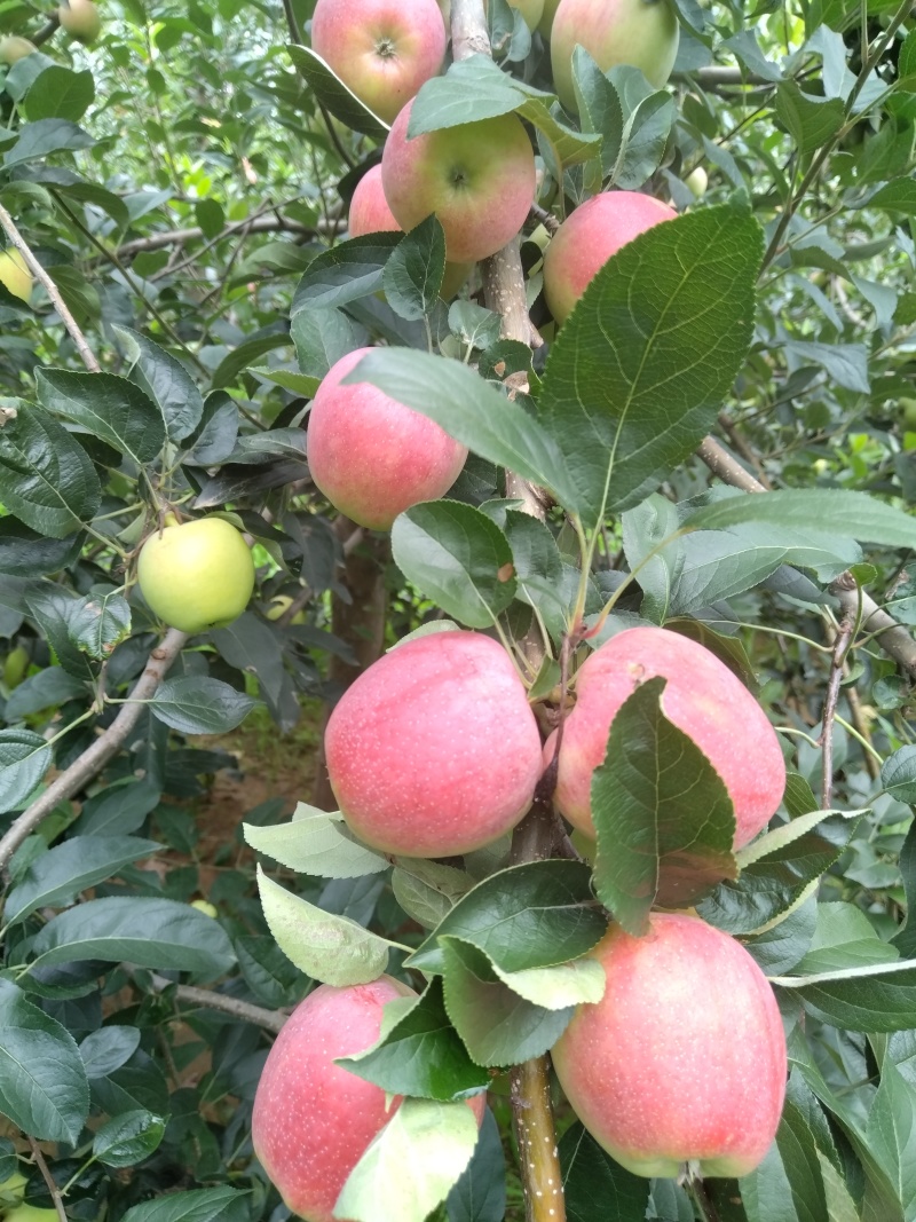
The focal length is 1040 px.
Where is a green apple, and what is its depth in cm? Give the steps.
Location: (197, 575)
Opposite edges: (137, 573), (253, 575)
Size in the image = √((253 − 137)² + (575 − 573)²) = 116 px
True size ≈ 6.1 cm
Distance = focal length × true size / size in the image = 1040 × 6.1 / 116 = 54.7 cm
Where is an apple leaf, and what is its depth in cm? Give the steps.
Location: (650, 356)
Opposite edges: (571, 507), (728, 204)
Size in the image = √((728 − 571)² + (507 − 204)²) = 341 px
True size ≈ 10.4 cm
Distance = focal length × true size / size in the image = 1040 × 10.4 / 341 = 31.7 cm
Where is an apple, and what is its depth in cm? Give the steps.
Location: (678, 1053)
Opposite edges: (663, 913), (693, 1169)
Size in the image = √((693 − 663)² + (1169 − 913)²) = 258 px
True size ≈ 8.1 cm
Distance = focal length × true size / size in the image = 1040 × 8.1 / 258 = 32.7 cm
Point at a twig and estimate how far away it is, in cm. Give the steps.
Location: (831, 709)
Opposite edges: (822, 809), (844, 616)
Size in the image = √((844 − 822)² + (809 − 616)²) = 194 px
True size ≈ 9.0 cm
Distance = focal length × true size / size in the image = 1040 × 9.0 / 194 = 48.2 cm
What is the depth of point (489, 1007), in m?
0.314
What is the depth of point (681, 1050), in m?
0.320
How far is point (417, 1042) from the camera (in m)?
0.313
